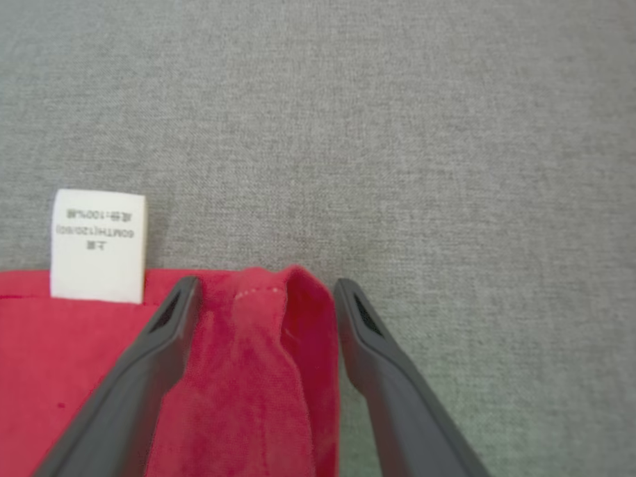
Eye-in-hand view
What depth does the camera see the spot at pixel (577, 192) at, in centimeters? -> 12.1
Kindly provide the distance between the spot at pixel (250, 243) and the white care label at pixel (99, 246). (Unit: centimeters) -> 4.5
